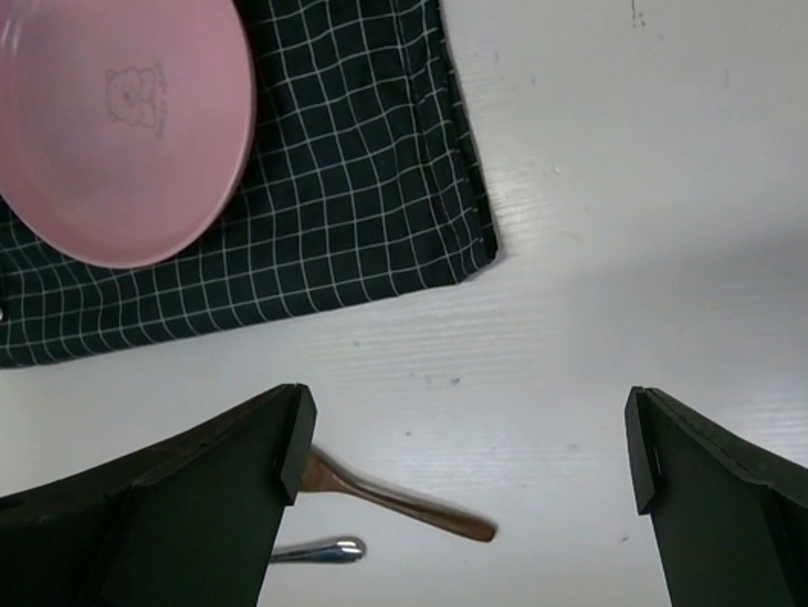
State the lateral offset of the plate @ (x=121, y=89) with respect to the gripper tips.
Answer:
0.216 m left
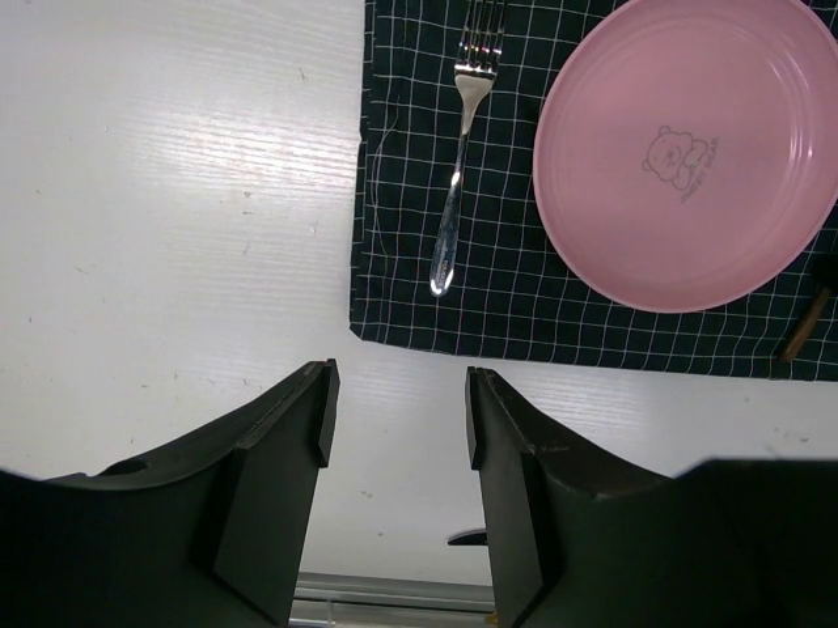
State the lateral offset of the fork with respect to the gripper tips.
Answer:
0.040 m right
